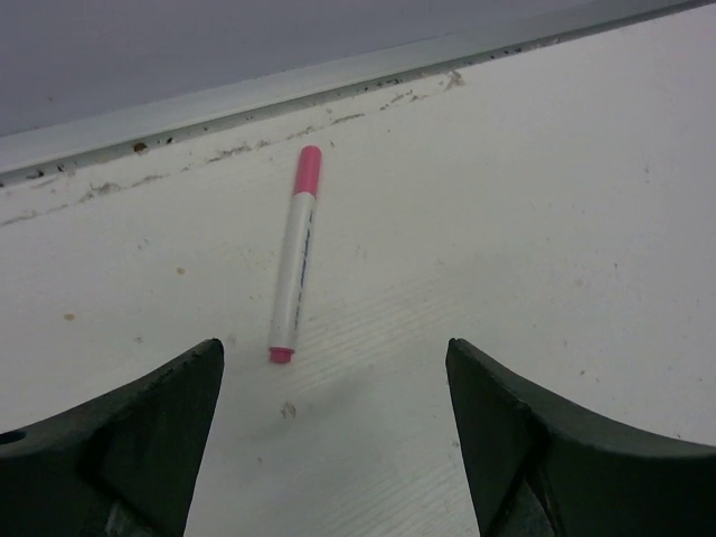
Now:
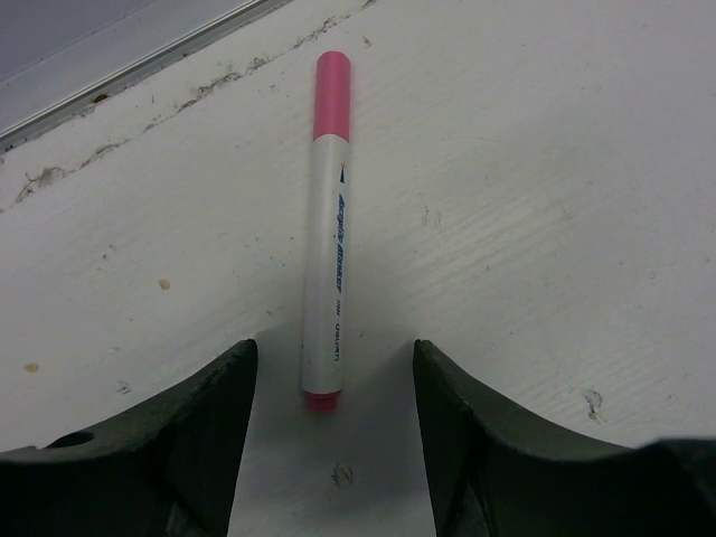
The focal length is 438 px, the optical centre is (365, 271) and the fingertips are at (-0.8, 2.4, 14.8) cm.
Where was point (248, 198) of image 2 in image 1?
[246, 224]
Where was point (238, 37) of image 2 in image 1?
[252, 126]
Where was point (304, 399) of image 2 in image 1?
[271, 353]
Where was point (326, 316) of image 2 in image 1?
[291, 301]
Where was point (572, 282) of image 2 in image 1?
[441, 300]
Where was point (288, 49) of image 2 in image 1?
[283, 139]
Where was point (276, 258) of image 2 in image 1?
[260, 264]
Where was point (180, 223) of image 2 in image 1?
[198, 232]
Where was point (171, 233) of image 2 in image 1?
[190, 238]
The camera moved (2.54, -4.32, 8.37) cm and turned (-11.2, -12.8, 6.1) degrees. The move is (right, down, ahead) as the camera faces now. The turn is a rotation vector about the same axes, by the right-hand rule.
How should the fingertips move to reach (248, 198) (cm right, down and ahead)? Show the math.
In image 1: (246, 224)
Lens distortion: small
Corrected for the turn = (246, 224) rotated by (11.2, 12.8, -6.1) degrees = (335, 146)
Shift in x = 335 - 248 = 87 px
Pixels from centre = 335 - 365 = -30 px
Depth = (focal length * move right - pixels from centre * move ahead) / shift = (438 * 2.54 - (-30) * 8.37) / 87 = (1112.52 - (-251.1)) / 87 = 1363.62 / 87 = 15.7 cm
Right of the camera = (x - centre x) * depth / focal length = (248 - 365) * 15.7 / 438 = -4.2 cm
Down from the camera = (y - centre y) * depth / focal length = (198 - 271) * 15.7 / 438 = -2.6 cm
Offset = (right, down, depth) - fingertips = (-4.2, -2.6, 15.7) - (-0.8, 2.4, 14.8) = (-3.4, -5.0, 0.9) cm
Would closing now pinch that exact spot? no
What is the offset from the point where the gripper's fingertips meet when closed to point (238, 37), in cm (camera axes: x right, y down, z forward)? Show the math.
In image 1: (252, 126)
Lens distortion: small
Corrected for the turn = (252, 126) rotated by (11.2, 12.8, -6.1) degrees = (327, 39)
Shift in x = 327 - 238 = 89 px
Pixels from centre = 327 - 365 = -38 px
Depth = (focal length * move right - pixels from centre * move ahead) / shift = (438 * 2.54 - (-38) * 8.37) / 89 = (1112.52 - (-318.06)) / 89 = 1430.58 / 89 = 16.1 cm
Right of the camera = (x - centre x) * depth / focal length = (238 - 365) * 16.1 / 438 = -4.7 cm
Down from the camera = (y - centre y) * depth / focal length = (37 - 271) * 16.1 / 438 = -8.6 cm
Offset = (right, down, depth) - fingertips = (-4.7, -8.6, 16.1) - (-0.8, 2.4, 14.8) = (-3.9, -11.0, 1.3) cm
Would closing now pinch that exact spot? no
